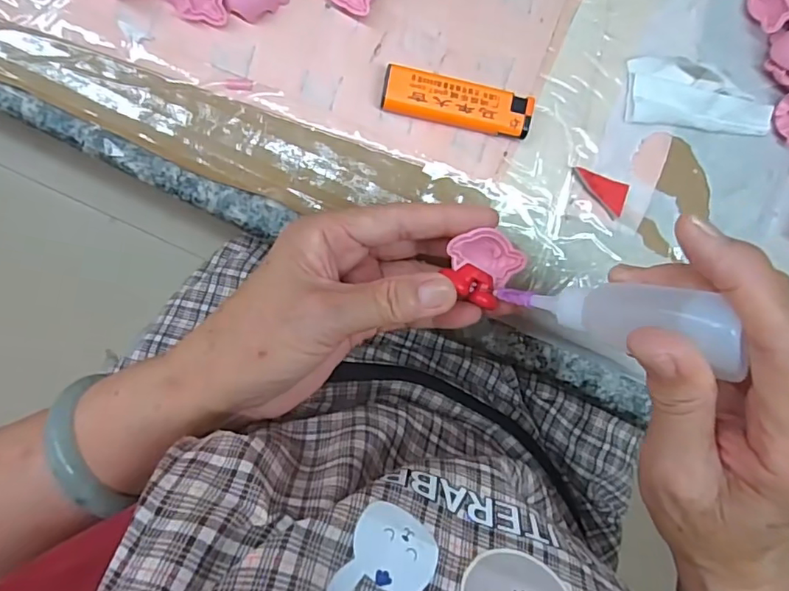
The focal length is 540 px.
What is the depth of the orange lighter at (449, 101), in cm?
28.8
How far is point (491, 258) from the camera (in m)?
0.239
